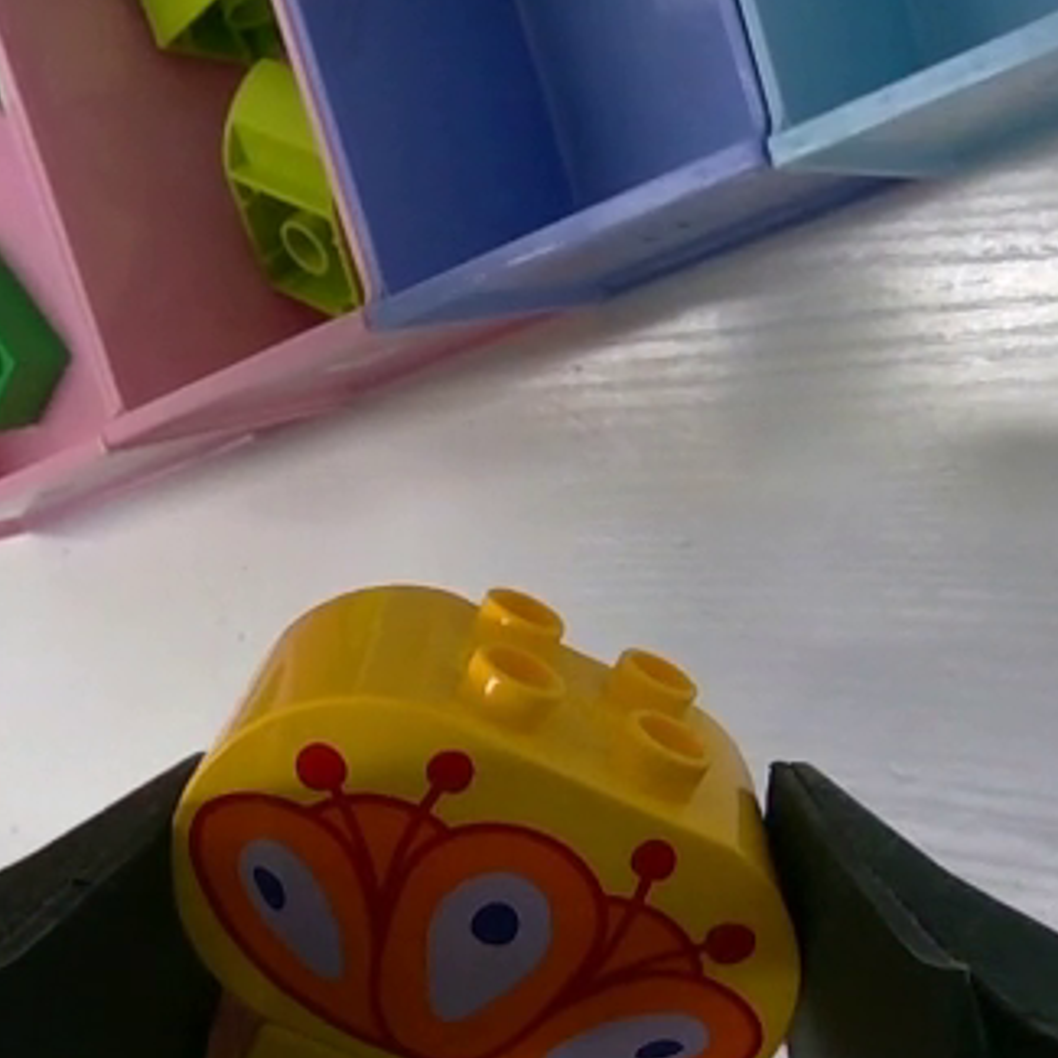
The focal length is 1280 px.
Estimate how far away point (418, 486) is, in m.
0.31
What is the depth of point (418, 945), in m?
0.12
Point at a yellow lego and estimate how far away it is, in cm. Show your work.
Pixel: (473, 867)
Edge pixels: (193, 940), (772, 876)
Apparent span = √((772 - 193)² + (940 - 876)²) = 583 px
Actual span ≈ 5.6 cm
Depth = focal length × actual span / apparent span = 1280 × 5.6 / 583 = 12.3 cm
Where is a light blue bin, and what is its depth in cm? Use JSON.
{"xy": [945, 4], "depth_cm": 21.8}
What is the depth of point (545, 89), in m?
0.26
